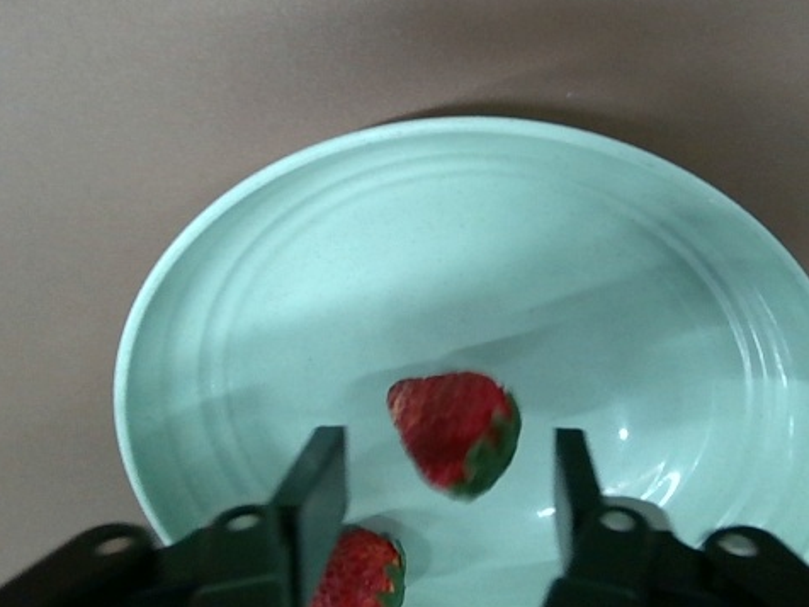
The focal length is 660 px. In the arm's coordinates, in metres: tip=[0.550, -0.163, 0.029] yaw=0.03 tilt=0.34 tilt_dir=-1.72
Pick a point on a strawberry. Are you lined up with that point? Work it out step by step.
Strawberry: pixel (456, 419)
Where the gripper would land: (448, 462)
Error right in the picture ≈ 0.002 m
Error up in the picture ≈ 0.010 m
Picture right, in the arm's axes = (cos(yaw), sin(yaw)) = (cos(0.03), sin(0.03)) = (1.000, 0.030)
Picture up, in the arm's axes = (-sin(yaw), cos(yaw)) = (-0.030, 1.000)
Move = error right × picture right + error up × picture up = 0.002 × (1.000, 0.030) + 0.010 × (-0.030, 1.000) = (0.002, 0.010) m
Target = tip + move = (0.550, -0.163) + (0.002, 0.010) = (0.552, -0.153) m
Length of the move = √(0.002² + 0.010²) = 0.010 m
Lined up (within 0.02 m)? 0.010 < 0.02, so yes
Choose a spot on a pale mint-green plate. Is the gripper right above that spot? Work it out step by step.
Pale mint-green plate: pixel (546, 257)
Where the gripper would land: (448, 462)
Error right in the picture ≈ 0.024 m
Error up in the picture ≈ 0.040 m
Picture right, in the arm's axes = (cos(yaw), sin(yaw)) = (cos(0.03), sin(0.03)) = (1.000, 0.030)
Picture up, in the arm's axes = (-sin(yaw), cos(yaw)) = (-0.030, 1.000)
Move = error right × picture right + error up × picture up = 0.024 × (1.000, 0.030) + 0.040 × (-0.030, 1.000) = (0.023, 0.041) m
Target = tip + move = (0.550, -0.163) + (0.023, 0.041) = (0.573, -0.122) m
Length of the move = √(0.023² + 0.041²) = 0.047 m
Lined up (within 0.02 m)? 0.047 ≥ 0.02, so no
